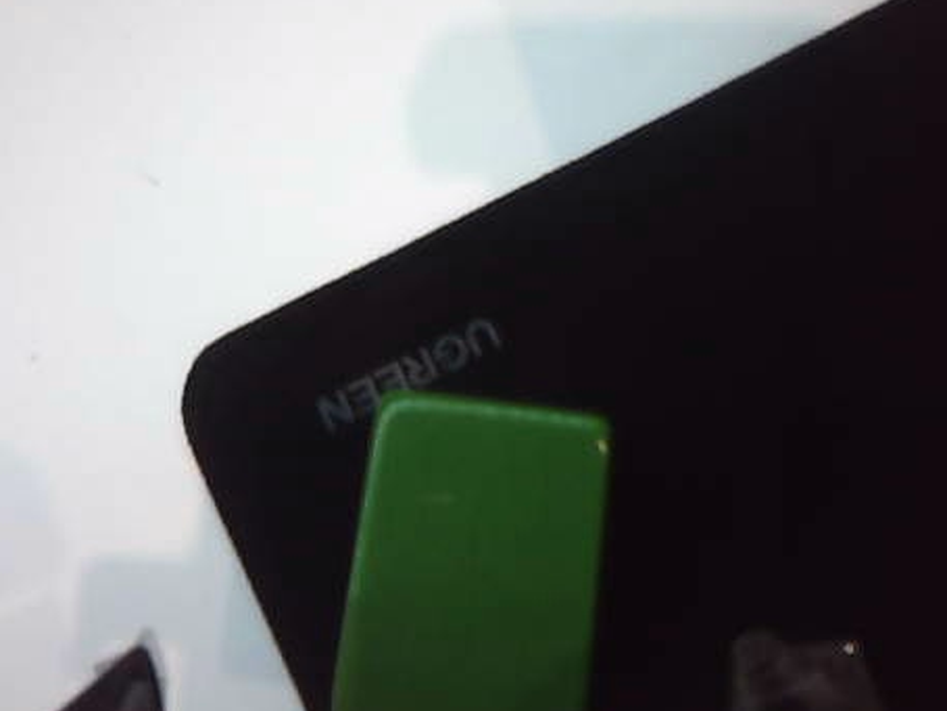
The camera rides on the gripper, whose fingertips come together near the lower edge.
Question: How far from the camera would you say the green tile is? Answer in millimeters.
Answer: Roughly 124 millimeters

